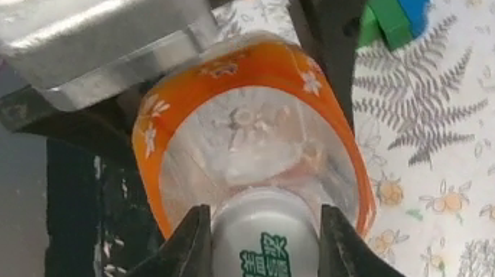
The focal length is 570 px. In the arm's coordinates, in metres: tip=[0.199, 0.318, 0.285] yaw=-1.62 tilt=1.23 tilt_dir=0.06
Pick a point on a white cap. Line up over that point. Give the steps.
White cap: at (266, 240)
Going straight down, the gripper lands at: (269, 219)
Gap right in the image: about 0.000 m
Gap up in the image: about -0.006 m
Image right, in the arm's axes = (cos(yaw), sin(yaw)) = (cos(-1.62), sin(-1.62)) = (-0.049, -0.999)
Image up, in the arm's axes = (-sin(yaw), cos(yaw)) = (0.999, -0.049)
Move = gap right * image right + gap up * image up = 0.000 * (-0.049, -0.999) + (-0.006) * (0.999, -0.049) = (-0.006, 0.000) m
Goal = tip + move = (0.199, 0.318) + (-0.006, 0.000) = (0.193, 0.318) m
Distance to move = sqrt((-0.006)^2 + 0.000^2) = 0.006 m
Already lined up (within 0.02 m)? 0.006 < 0.02, so yes
